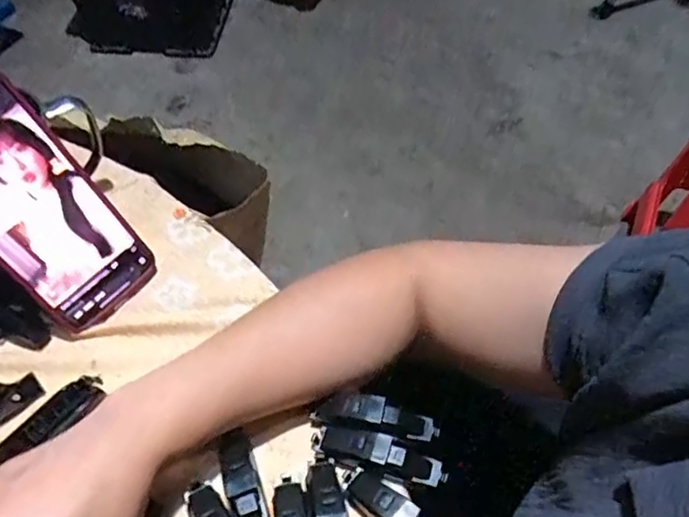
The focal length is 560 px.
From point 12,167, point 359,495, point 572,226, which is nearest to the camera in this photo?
point 359,495

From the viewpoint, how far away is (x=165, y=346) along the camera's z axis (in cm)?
38.1

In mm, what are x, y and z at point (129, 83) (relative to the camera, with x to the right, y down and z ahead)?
(-563, -460, 1537)

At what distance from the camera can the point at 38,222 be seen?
364 millimetres

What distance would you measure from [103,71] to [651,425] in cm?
160.0

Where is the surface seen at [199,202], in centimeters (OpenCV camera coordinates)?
(-19.6, -7.5, 78.0)

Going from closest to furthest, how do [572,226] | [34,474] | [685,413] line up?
[685,413]
[34,474]
[572,226]

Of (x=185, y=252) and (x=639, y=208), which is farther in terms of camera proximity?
(x=639, y=208)

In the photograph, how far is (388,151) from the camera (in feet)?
4.45

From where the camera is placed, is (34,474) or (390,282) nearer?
(34,474)

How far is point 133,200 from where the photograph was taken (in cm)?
45.3

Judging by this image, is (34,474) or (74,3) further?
(74,3)

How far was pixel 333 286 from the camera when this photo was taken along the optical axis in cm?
36.8

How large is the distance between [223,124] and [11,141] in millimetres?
1029

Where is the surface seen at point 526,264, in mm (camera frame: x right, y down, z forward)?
(108, 4, 330)

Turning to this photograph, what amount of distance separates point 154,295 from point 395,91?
969 millimetres

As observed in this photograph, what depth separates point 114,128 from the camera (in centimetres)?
73.5

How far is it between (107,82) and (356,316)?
1.42 metres

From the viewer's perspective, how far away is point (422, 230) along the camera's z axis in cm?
137.4

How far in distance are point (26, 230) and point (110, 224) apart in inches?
1.98

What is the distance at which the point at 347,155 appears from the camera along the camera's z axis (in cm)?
130.5

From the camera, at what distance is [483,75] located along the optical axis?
1.23 m

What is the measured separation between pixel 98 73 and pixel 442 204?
3.200 feet
